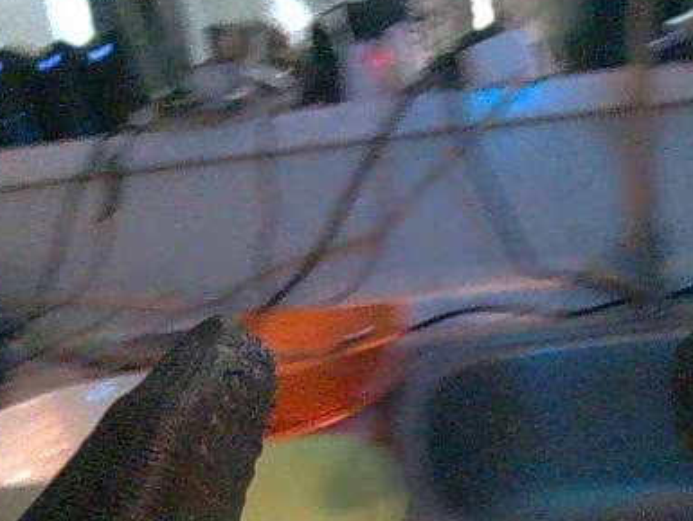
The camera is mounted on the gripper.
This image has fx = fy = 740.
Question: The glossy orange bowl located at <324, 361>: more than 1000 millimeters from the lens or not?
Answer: Nope.

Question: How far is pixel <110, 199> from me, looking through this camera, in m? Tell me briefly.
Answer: The range from the camera to pixel <110, 199> is 0.754 meters.

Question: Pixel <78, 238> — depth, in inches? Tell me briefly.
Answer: The range from the camera to pixel <78, 238> is 30.3 inches.

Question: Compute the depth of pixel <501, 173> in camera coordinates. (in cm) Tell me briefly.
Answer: Pixel <501, 173> appears at a camera distance of 69.4 centimeters.

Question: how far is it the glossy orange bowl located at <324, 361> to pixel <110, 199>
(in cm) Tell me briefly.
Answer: The Euclidean distance from the glossy orange bowl located at <324, 361> to pixel <110, 199> measures 35.6 centimeters.

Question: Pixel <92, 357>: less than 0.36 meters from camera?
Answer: Nope.

